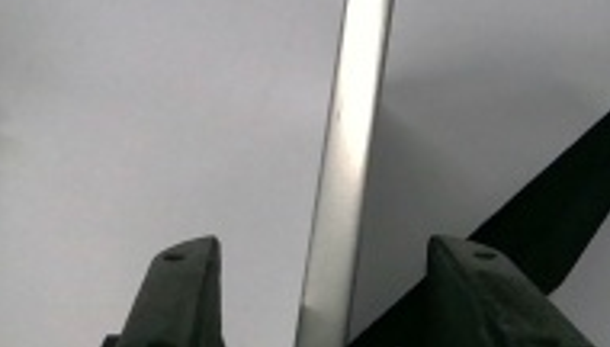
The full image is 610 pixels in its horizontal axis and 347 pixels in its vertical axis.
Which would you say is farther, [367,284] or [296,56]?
[296,56]

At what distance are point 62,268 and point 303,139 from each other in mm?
109

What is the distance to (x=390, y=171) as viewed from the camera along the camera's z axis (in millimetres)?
246

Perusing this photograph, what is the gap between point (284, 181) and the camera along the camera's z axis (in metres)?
0.256

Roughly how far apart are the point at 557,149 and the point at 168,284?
0.176 metres

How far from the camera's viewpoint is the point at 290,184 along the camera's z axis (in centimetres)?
25.5

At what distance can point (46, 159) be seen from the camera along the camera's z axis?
28.5cm

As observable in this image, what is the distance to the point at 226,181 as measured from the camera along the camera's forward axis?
0.262 metres

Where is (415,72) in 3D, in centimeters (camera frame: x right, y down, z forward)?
(3.8, -3.5, 25.2)

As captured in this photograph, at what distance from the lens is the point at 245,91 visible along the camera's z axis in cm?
26.8

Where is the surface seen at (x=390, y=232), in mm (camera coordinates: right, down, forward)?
(29, 21, 241)

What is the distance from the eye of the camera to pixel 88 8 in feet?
0.974

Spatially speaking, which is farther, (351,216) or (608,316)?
(608,316)

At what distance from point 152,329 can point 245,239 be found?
176 millimetres

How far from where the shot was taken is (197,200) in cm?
26.3

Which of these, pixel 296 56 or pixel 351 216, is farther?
pixel 296 56

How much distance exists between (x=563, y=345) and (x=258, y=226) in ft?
0.620

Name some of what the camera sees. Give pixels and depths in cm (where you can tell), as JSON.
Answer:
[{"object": "black strut", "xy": [531, 236]}, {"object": "plate", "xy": [341, 245], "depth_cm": 8.6}]
